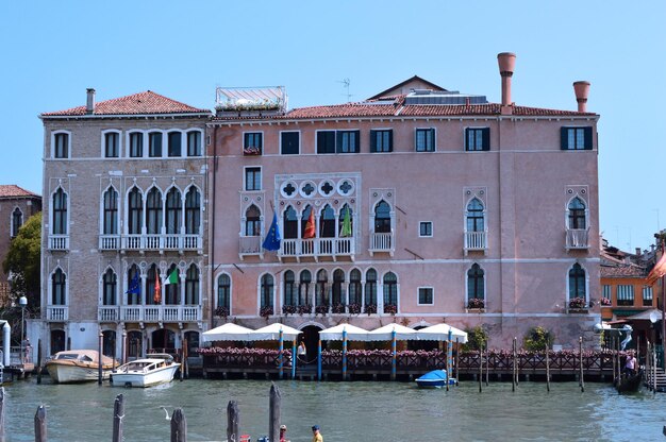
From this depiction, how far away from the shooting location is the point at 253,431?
30.2 m

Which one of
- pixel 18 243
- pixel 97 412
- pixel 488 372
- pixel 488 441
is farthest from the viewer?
pixel 18 243

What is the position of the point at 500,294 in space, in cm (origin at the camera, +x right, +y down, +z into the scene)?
(619, 273, 4681)

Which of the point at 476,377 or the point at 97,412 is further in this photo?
the point at 476,377

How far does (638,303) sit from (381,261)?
75.7 ft

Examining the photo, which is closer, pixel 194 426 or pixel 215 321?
pixel 194 426

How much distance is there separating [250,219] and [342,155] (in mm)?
4325

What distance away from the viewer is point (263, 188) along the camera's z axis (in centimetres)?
4881

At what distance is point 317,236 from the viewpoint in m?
48.1

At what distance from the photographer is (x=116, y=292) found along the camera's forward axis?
49.5 metres

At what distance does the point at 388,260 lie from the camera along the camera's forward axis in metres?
47.6

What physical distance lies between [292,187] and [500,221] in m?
8.05

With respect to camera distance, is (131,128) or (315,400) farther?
(131,128)

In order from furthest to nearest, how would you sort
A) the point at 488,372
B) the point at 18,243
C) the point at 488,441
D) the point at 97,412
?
the point at 18,243, the point at 488,372, the point at 97,412, the point at 488,441

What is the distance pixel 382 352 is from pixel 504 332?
197 inches

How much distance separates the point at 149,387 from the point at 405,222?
1158cm

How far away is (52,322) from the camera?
163 feet

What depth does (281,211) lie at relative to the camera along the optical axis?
48562mm

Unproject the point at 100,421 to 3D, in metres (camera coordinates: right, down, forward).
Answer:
(-6.02, 5.20, 32.84)

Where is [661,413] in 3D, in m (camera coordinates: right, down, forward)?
(8.88, 5.23, 34.31)

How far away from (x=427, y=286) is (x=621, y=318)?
20539 mm

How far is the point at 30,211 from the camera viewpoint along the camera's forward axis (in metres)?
58.4

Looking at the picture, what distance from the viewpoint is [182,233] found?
160 feet
